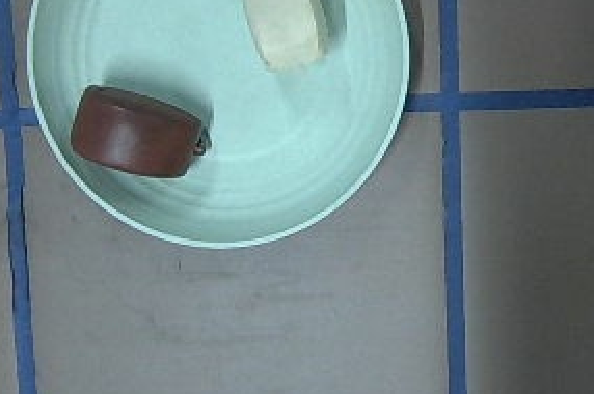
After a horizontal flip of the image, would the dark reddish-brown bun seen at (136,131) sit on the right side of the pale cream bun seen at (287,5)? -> yes
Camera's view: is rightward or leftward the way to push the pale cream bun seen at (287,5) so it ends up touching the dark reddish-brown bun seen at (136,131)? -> leftward
